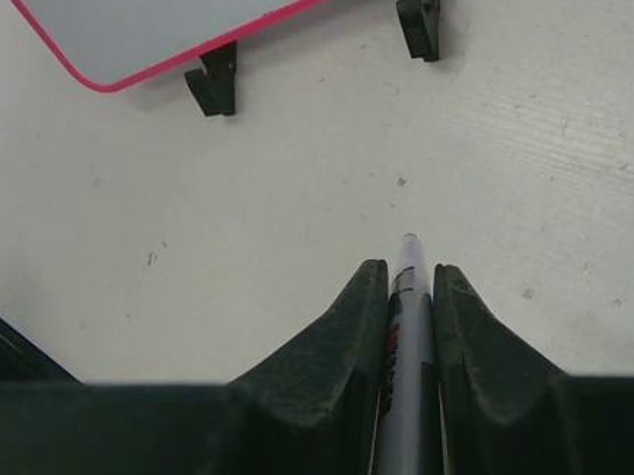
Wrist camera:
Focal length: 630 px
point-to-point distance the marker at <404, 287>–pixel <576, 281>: 194 millimetres
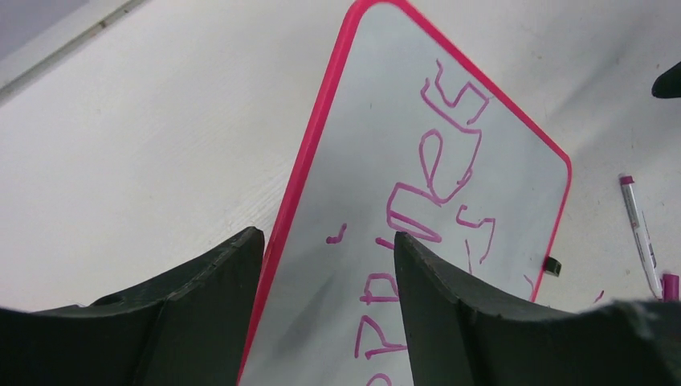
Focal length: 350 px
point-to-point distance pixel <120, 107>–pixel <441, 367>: 357 millimetres
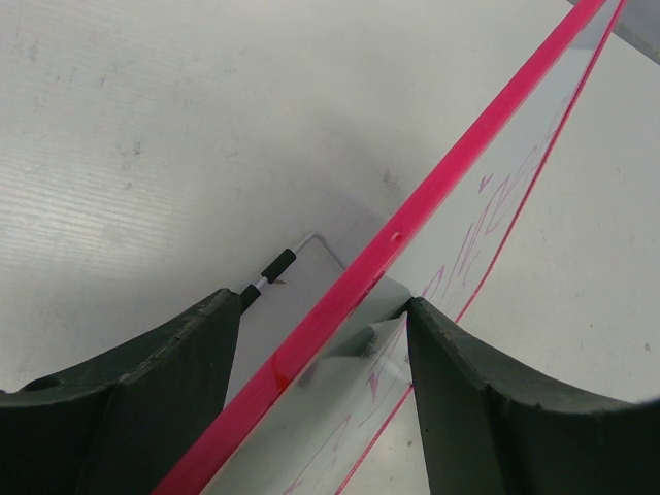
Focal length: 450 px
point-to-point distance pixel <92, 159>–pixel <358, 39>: 223 millimetres
